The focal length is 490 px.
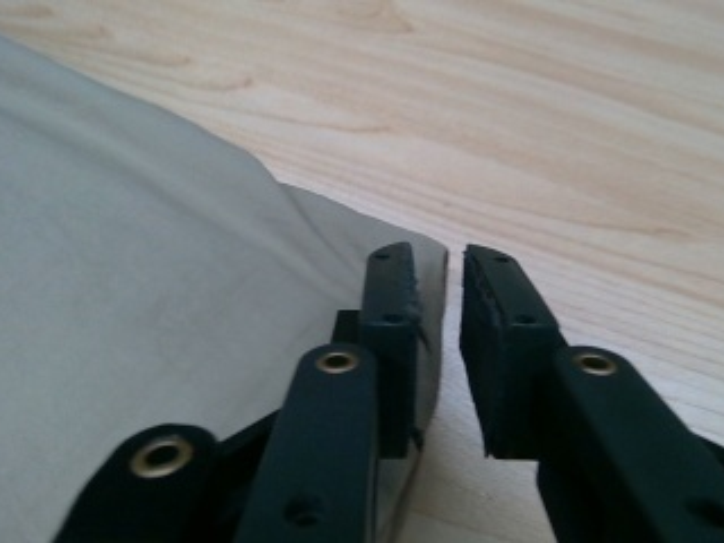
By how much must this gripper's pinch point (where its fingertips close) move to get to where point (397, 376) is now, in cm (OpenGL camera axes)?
(-1.1, -0.8, 3.5)

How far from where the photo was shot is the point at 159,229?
0.509ft

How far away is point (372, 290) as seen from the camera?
0.084 m

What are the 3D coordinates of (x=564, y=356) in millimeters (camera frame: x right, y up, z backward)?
(31, -13, -72)

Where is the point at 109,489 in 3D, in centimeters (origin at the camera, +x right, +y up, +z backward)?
(-2.7, -2.3, -5.4)

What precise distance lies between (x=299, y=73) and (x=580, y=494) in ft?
0.650

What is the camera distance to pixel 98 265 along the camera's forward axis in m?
0.146

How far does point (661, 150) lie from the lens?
179mm

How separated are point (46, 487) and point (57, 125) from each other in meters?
0.135

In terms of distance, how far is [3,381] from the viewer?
120mm

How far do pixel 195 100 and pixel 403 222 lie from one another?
10.6 cm

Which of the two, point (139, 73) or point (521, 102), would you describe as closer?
point (521, 102)

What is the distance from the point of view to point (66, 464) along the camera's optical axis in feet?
0.350

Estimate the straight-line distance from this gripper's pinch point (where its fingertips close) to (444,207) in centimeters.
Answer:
7.0

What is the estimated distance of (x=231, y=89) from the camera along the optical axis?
0.211 metres

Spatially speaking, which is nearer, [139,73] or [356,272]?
[356,272]

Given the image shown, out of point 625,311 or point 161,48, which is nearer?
point 625,311

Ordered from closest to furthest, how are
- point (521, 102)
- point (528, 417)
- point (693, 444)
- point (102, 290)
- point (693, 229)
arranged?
point (693, 444)
point (528, 417)
point (102, 290)
point (693, 229)
point (521, 102)

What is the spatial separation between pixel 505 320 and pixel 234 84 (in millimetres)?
178

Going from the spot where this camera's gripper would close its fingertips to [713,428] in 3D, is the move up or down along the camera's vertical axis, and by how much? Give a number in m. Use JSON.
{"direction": "down", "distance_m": 0.035}

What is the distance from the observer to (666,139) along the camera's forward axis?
0.595 ft

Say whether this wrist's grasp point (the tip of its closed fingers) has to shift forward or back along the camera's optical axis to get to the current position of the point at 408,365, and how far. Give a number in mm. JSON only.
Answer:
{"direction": "back", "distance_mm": 35}

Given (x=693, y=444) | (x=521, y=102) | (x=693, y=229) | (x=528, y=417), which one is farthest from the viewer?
(x=521, y=102)

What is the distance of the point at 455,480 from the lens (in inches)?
5.02

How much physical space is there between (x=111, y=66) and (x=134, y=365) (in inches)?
6.36

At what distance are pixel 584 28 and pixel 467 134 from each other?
0.292 ft

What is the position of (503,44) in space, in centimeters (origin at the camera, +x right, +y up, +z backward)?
(6.4, 10.2, -21.5)
